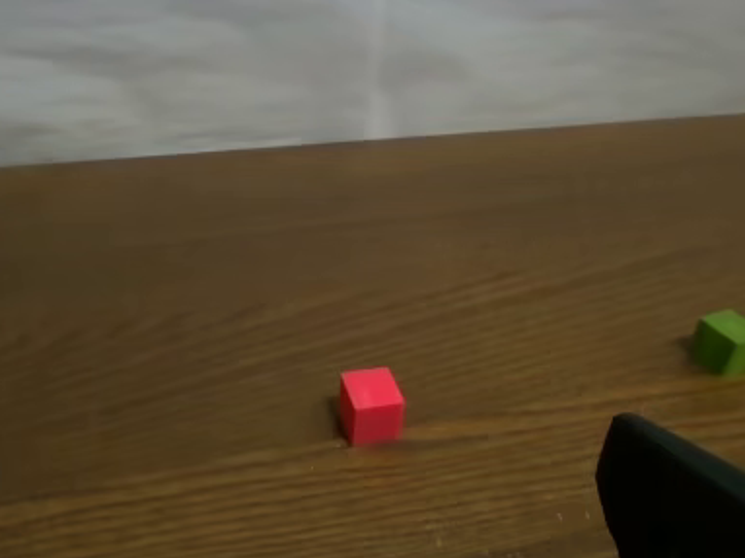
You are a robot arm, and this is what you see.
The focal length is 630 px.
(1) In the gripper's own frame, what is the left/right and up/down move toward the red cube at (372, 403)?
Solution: 31 mm right / 147 mm down
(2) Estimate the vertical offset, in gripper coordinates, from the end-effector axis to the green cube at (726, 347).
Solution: 156 mm down
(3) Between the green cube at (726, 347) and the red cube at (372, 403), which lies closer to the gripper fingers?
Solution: closer: the red cube
